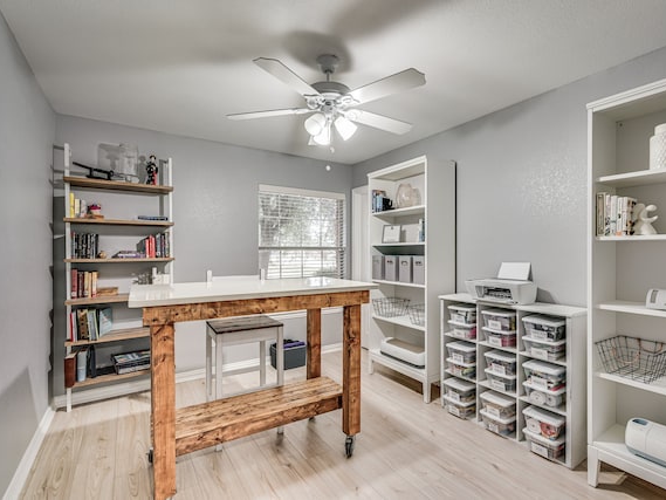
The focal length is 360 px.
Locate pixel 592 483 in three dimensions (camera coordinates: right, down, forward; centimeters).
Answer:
(147, 132, 198)

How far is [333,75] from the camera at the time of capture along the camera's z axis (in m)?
2.45

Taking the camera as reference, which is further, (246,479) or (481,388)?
(481,388)

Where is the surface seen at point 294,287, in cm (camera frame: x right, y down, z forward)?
(-23, 22, 213)

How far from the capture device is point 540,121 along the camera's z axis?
107 inches

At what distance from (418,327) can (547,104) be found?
2071 millimetres

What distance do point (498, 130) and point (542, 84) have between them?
1.75ft

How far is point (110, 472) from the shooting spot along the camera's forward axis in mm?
2208

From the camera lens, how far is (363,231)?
4.85m

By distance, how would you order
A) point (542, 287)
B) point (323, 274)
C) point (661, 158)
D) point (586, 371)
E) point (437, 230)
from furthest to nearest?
point (323, 274) → point (437, 230) → point (542, 287) → point (586, 371) → point (661, 158)

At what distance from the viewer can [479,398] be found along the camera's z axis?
8.95 ft

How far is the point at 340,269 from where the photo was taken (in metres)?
4.88

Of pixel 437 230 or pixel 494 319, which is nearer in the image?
pixel 494 319

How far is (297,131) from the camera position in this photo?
358 cm

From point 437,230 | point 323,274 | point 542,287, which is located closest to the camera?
point 542,287

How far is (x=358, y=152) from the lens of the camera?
171 inches

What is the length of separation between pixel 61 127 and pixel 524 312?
4.12 m

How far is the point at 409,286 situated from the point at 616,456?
200cm

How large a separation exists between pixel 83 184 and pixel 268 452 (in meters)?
2.69

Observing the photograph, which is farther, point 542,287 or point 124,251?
point 124,251

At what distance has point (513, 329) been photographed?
2.58m

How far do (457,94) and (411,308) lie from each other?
6.86ft

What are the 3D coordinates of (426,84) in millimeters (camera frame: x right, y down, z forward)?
(682, -1197, 2573)
